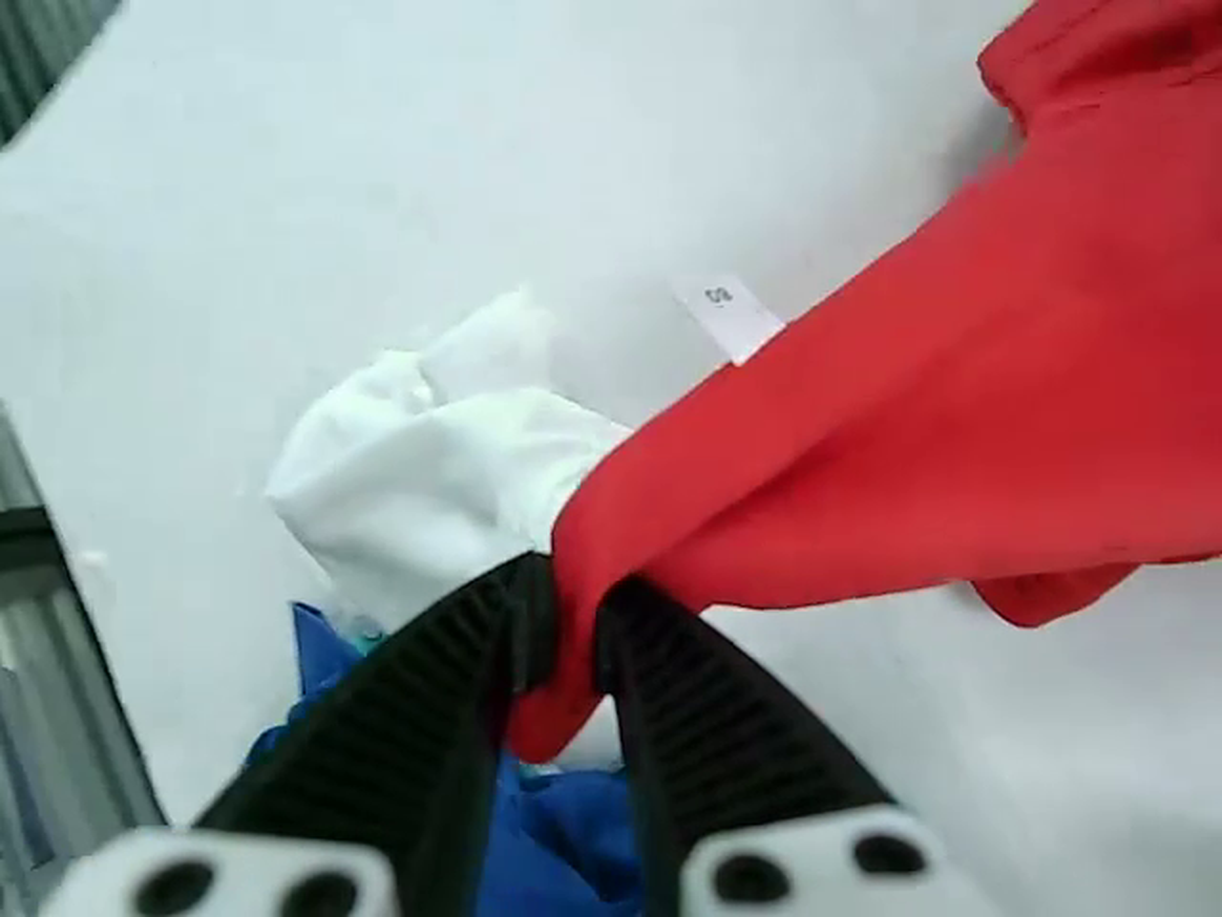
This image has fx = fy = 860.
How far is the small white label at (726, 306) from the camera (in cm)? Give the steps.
Actual span ~ 2.0 cm
Opposite edges: (704, 326), (747, 288)
Apparent span = sqrt((747 - 704)**2 + (326 - 288)**2) = 57 px
Depth = focal length * actual span / apparent span = 860 * 2.0 / 57 = 30.2 cm
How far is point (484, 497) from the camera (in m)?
0.30
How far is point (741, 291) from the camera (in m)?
0.30
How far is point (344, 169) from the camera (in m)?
0.37
